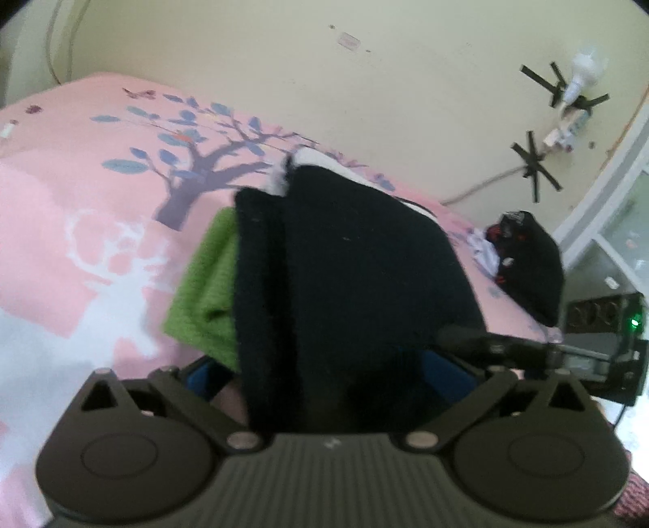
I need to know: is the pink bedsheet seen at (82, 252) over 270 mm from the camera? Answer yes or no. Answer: No.
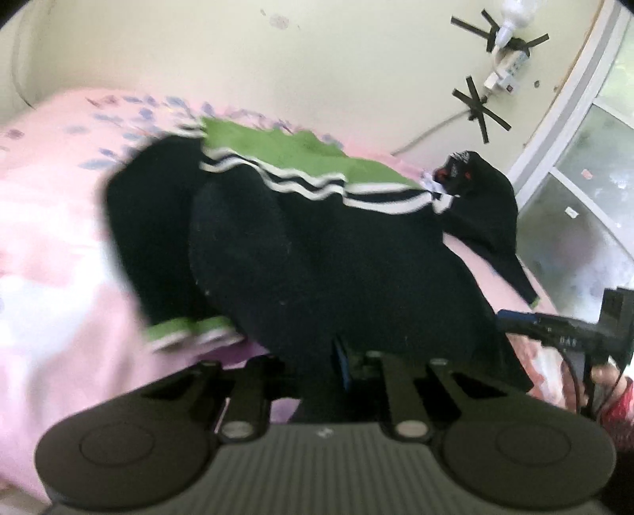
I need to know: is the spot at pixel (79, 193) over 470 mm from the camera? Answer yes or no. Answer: No.
